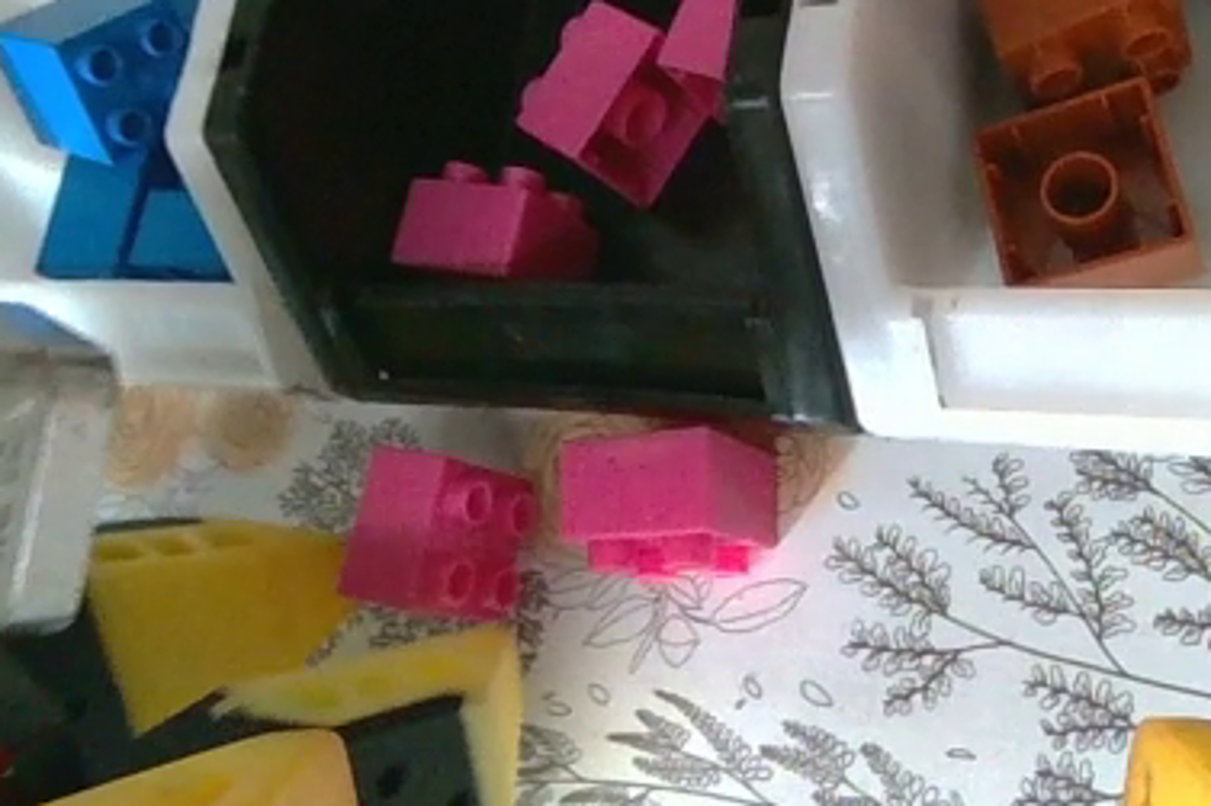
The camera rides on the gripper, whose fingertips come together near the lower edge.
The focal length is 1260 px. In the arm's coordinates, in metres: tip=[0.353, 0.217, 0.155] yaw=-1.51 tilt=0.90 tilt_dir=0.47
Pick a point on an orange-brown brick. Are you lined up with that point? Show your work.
Orange-brown brick: pixel (1084, 11)
Where the gripper would land if lowered straight down: (1109, 784)
Gap right in the image ~ 0.020 m
Gap up in the image ~ 0.123 m
Image right, in the arm's axes = (cos(yaw), sin(yaw)) = (cos(-1.51), sin(-1.51)) = (0.061, -0.998)
Image up, in the arm's axes = (-sin(yaw), cos(yaw)) = (0.998, 0.061)
Move = gap right * image right + gap up * image up = 0.020 * (0.061, -0.998) + 0.123 * (0.998, 0.061) = (0.124, -0.012) m
Goal = tip + move = (0.353, 0.217) + (0.124, -0.012) = (0.477, 0.205) m
Length of the move = sqrt(0.124**2 + (-0.012)**2) = 0.125 m
Lined up (within 0.02 m)? 0.125 >= 0.02, so no
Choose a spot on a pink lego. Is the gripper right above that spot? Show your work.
Pink lego: pixel (441, 531)
Where the gripper would land if lowered straight down: (1109, 784)
Gap right in the image ~ -0.119 m
Gap up in the image ~ 0.050 m
Image right, in the arm's axes = (cos(yaw), sin(yaw)) = (cos(-1.51), sin(-1.51)) = (0.061, -0.998)
Image up, in the arm's axes = (-sin(yaw), cos(yaw)) = (0.998, 0.061)
Move = gap right * image right + gap up * image up = -0.119 * (0.061, -0.998) + 0.050 * (0.998, 0.061) = (0.043, 0.122) m
Goal = tip + move = (0.353, 0.217) + (0.043, 0.122) = (0.396, 0.339) m
Length of the move = sqrt(0.043**2 + 0.122**2) = 0.129 m
Lined up (within 0.02 m)? 0.129 >= 0.02, so no
